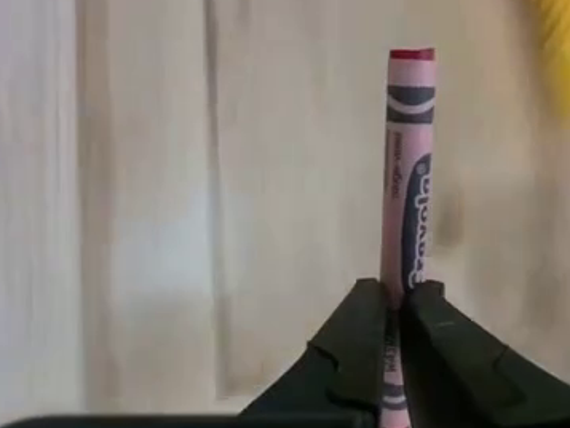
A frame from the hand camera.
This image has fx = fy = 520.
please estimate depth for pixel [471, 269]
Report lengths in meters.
approximately 0.183 meters

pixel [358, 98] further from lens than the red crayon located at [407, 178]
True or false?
true

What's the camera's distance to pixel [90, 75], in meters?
approximately 0.188 meters

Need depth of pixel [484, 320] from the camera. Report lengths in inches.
approximately 7.1 inches

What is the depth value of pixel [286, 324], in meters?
approximately 0.180 meters

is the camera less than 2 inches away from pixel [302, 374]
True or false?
false

